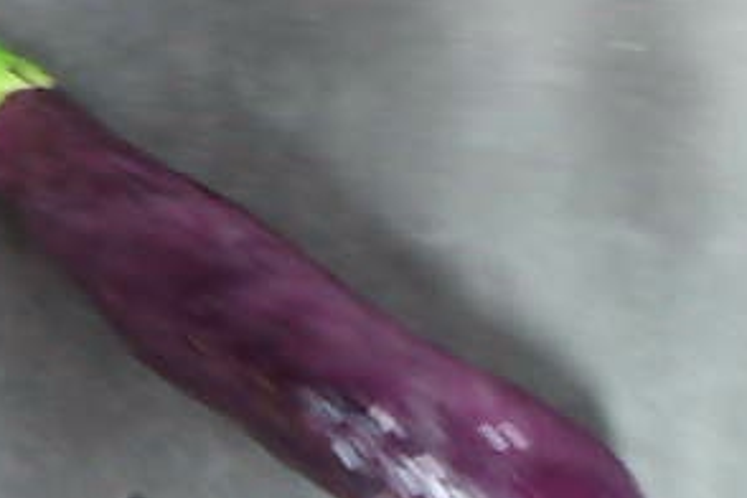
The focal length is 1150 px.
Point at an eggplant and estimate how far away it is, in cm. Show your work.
Pixel: (293, 349)
Edges: (194, 395), (294, 245)
Size in pixels = √((294 - 194)² + (395 - 245)²) = 180 px
Actual size ≈ 3.3 cm
Depth = focal length · actual size / size in pixels = 1150 · 3.3 / 180 = 21.1 cm
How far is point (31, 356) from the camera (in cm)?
22.7
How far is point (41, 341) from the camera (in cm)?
22.8
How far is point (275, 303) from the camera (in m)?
0.208
